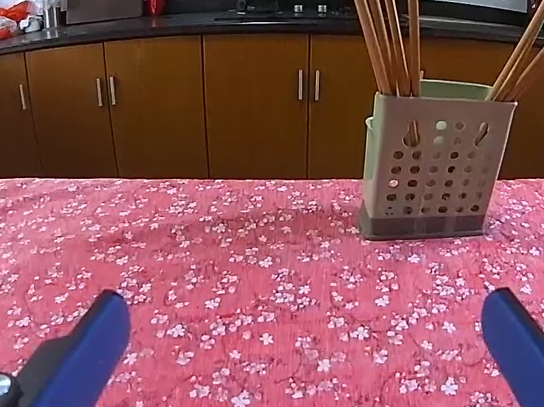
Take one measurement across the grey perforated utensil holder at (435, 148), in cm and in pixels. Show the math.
Actual size ≈ 14.4 cm
Edges: (431, 236), (444, 81)
Size in the image = √((444 − 431)² + (236 − 81)²) = 156 px
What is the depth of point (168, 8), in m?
1.73
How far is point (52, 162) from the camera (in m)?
1.47
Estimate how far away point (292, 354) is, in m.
0.25
